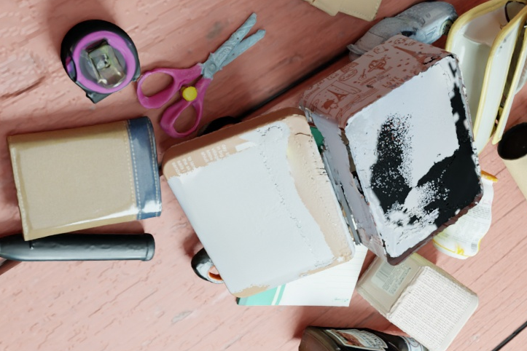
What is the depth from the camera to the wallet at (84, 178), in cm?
55.8
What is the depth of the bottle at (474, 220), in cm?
81.6
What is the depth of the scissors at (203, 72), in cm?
58.6
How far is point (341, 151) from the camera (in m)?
0.559
